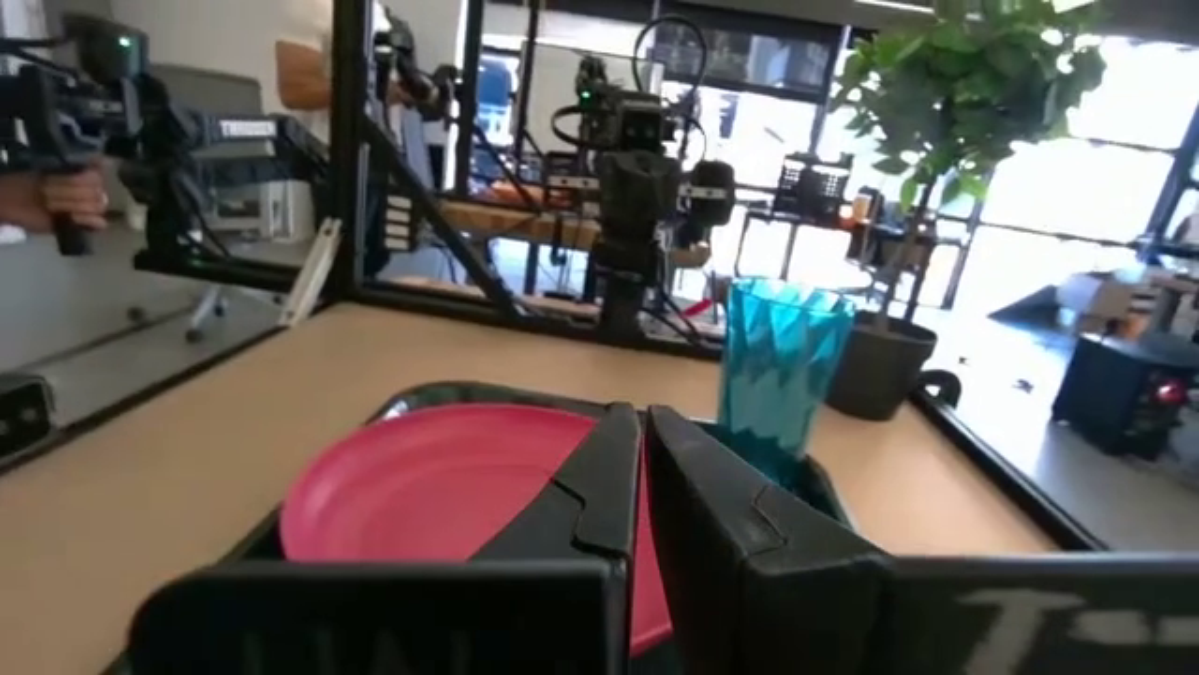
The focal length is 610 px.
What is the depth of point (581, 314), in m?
0.862
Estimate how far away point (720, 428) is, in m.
0.493
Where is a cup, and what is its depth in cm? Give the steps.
Pixel: (789, 319)
Opposite edges: (722, 367), (827, 389)
Apparent size = sqrt((827 - 722)^2 + (389 - 367)^2) = 107 px
Actual size ≈ 8.0 cm
Depth = focal length * actual size / apparent size = 610 * 8.0 / 107 = 45.6 cm
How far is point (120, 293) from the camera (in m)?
3.516
